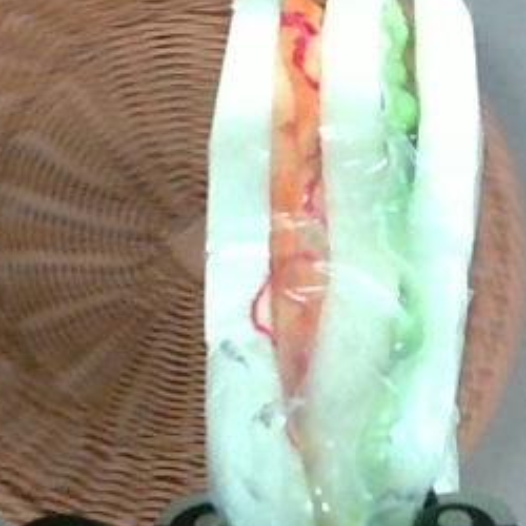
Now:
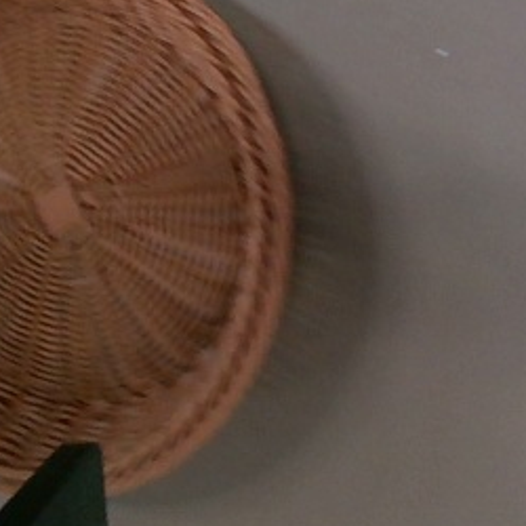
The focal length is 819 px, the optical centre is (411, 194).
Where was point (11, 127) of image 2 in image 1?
[115, 167]
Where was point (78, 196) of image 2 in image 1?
hidden
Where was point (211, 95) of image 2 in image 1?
hidden
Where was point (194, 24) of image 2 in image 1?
out of view
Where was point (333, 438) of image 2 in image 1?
out of view
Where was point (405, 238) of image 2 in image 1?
out of view
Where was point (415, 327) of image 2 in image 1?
out of view
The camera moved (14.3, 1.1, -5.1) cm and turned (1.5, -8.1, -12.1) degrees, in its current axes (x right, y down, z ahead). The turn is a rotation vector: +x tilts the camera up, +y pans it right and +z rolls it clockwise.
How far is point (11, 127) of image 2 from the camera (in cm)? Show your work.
Match in image 1: (115, 167)
Lens distortion: small
With the camera's turn undone = (115, 167) rotated by (-1.5, 8.1, 12.1) degrees = (249, 142)
Parallax in x = 249 - 11 = 238 px
Pixels from centre = 249 - 411 = -162 px
Depth = (focal length × move right - pixels from centre × move ahead) / parallax = (819 × 14.3 - (-162) × (-5.1)) / 238 = (11711.7 - 826.2) / 238 = 10885.5 / 238 = 45.7 cm
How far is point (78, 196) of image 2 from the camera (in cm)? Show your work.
Match in image 1: hidden, so can't triangulate
Estimated depth ≈ 44.4 cm
